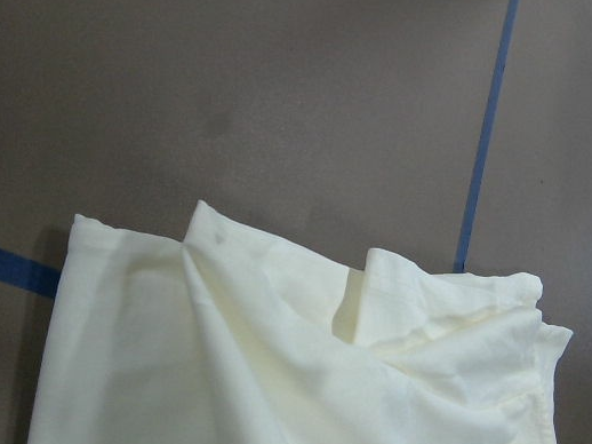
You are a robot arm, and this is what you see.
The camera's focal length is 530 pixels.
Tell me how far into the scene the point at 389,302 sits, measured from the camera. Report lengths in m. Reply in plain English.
The range from the camera to the point at 389,302 is 0.263 m.
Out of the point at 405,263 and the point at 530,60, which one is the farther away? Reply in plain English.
Looking at the point at 405,263 and the point at 530,60, the one further back is the point at 530,60.
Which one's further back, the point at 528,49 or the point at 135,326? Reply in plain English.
Of the point at 528,49 and the point at 135,326, the one farther from the camera is the point at 528,49.
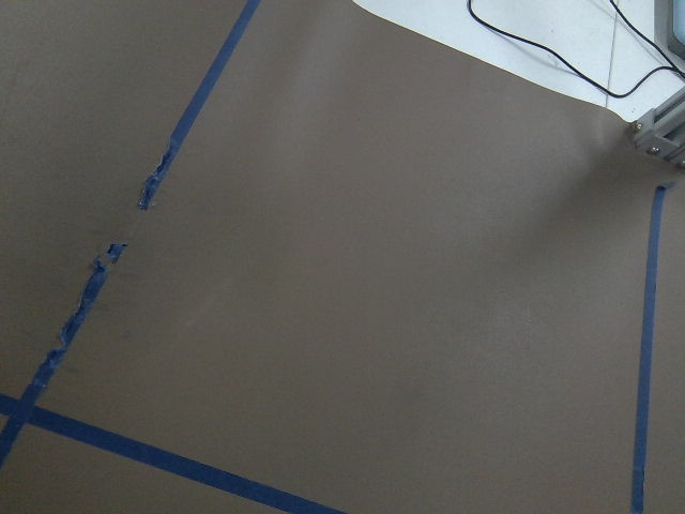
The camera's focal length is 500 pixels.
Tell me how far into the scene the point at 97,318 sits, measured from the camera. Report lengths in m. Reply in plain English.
The range from the camera to the point at 97,318 is 0.312 m.
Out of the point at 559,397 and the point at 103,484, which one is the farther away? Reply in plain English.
Looking at the point at 559,397 and the point at 103,484, the one further back is the point at 559,397.
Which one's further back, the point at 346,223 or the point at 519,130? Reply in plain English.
Of the point at 346,223 and the point at 519,130, the one farther from the camera is the point at 519,130.
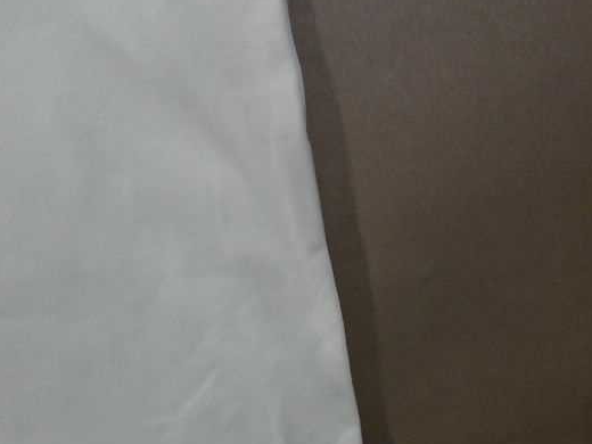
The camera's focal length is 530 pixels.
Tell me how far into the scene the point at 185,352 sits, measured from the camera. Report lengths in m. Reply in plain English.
The range from the camera to the point at 185,352 is 0.171 m.
